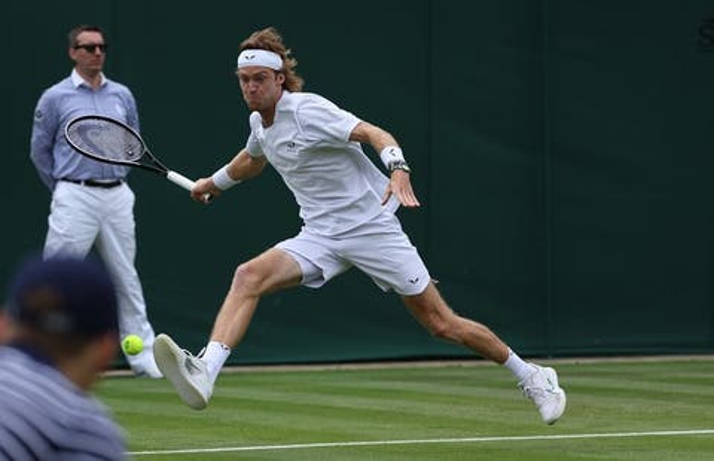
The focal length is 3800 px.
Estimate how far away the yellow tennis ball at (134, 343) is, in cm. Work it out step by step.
Opposite edges: (121, 345), (144, 345)
True size ~ 15.6 cm
Size in the image = 144 - 121 = 23 px
Depth = focal length * true size / size in the image = 3800 * 15.6 / 23 = 2577.4 cm
